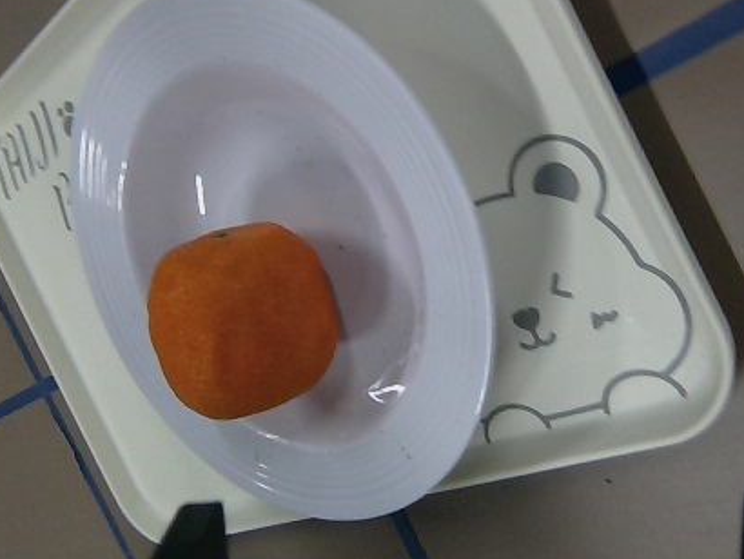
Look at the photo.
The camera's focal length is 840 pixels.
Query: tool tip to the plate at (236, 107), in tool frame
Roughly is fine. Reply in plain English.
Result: Move 0.08 meters left, 0.08 meters up and 0.17 meters forward.
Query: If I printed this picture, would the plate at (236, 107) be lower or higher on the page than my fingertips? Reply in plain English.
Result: The plate at (236, 107) is higher in the picture.
